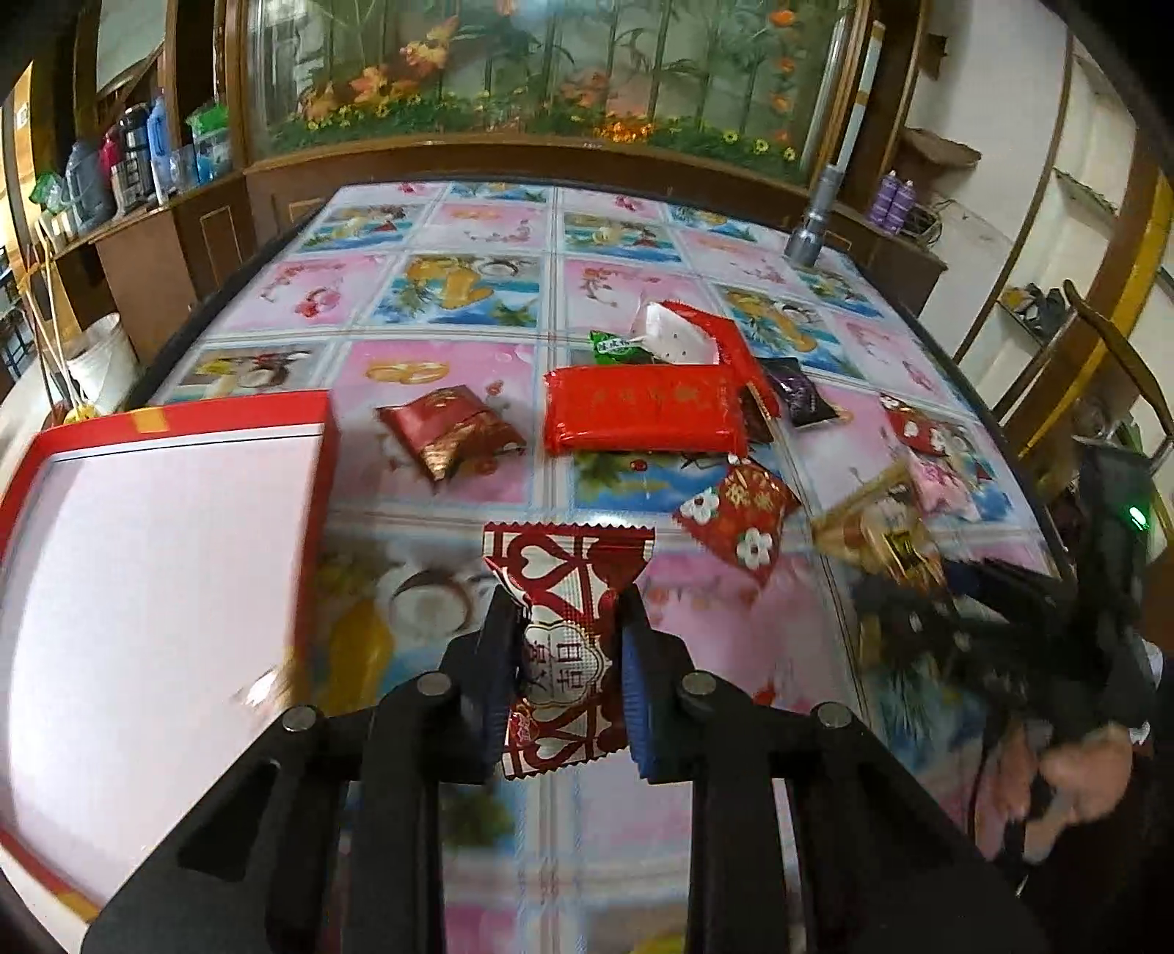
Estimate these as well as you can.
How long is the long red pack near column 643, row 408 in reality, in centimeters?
About 9.9 cm.
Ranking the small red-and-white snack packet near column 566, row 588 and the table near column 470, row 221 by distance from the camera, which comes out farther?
The table.
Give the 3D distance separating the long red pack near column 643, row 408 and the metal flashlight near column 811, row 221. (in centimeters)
About 47.4 cm.
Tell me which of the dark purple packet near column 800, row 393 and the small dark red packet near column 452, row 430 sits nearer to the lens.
The small dark red packet.
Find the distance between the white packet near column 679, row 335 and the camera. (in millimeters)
About 256 mm.
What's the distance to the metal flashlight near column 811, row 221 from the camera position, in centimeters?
About 45.3 cm.
